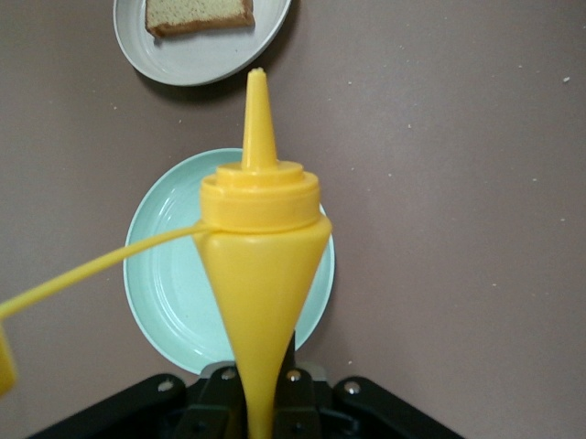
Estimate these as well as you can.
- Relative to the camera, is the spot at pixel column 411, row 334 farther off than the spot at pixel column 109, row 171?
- no
